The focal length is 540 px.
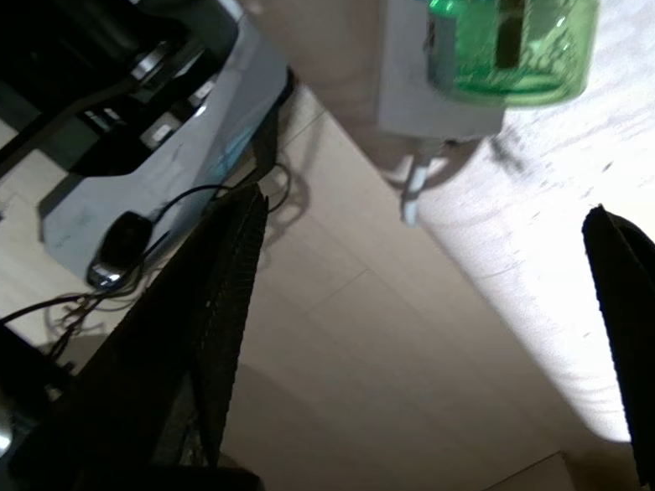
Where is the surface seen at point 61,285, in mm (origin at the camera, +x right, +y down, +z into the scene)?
(-632, 95, 1364)

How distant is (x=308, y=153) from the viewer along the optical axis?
1111mm

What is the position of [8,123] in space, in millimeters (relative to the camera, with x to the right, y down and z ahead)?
(-561, -217, 1011)

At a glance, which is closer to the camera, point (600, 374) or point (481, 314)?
point (600, 374)

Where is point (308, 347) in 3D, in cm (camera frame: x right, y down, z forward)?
(-4.6, 25.8, 139.3)

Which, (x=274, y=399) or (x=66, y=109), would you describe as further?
(x=274, y=399)

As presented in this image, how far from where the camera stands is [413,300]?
1.277 m

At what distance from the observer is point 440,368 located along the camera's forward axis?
138.4 centimetres

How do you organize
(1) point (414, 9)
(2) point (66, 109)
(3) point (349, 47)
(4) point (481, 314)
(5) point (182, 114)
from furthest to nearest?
(4) point (481, 314) → (5) point (182, 114) → (2) point (66, 109) → (3) point (349, 47) → (1) point (414, 9)

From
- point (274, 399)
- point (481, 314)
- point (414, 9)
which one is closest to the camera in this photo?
point (414, 9)

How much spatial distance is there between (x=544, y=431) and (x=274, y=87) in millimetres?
1219

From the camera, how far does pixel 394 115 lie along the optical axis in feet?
0.700

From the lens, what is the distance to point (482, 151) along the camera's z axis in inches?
9.84

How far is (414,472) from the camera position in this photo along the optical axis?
5.327 feet

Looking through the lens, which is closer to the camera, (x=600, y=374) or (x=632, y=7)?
(x=632, y=7)

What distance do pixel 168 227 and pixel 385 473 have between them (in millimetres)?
1105

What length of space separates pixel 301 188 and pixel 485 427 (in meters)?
0.869

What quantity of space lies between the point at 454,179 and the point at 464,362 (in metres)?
1.192

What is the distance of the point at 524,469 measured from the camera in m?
1.589

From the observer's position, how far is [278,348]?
1.406 m

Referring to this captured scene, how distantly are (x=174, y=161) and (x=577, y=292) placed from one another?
709mm

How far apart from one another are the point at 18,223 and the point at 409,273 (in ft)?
2.901

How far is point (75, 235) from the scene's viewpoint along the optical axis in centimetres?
94.2
